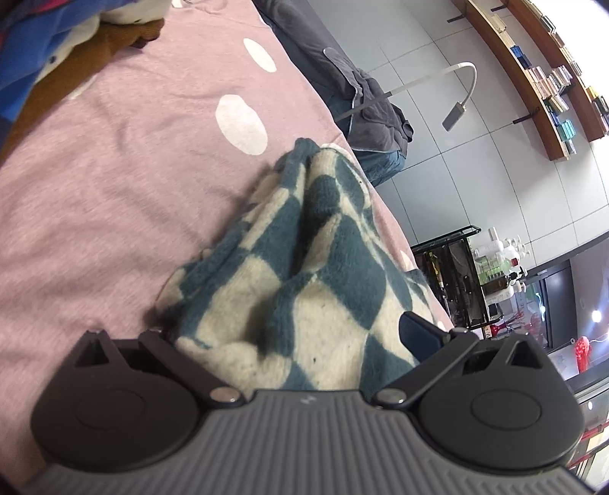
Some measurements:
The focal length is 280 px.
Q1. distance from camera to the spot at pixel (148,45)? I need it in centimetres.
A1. About 14.7 centimetres.

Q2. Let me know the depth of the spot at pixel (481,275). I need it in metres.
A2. 0.898 metres or so.

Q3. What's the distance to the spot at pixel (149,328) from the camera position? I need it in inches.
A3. Roughly 4.1 inches.

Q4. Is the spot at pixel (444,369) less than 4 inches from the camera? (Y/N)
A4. Y

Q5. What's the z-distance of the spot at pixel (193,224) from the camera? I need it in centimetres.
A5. Its depth is about 14.9 centimetres.

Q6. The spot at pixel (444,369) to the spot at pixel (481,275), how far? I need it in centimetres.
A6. approx 103.0 centimetres

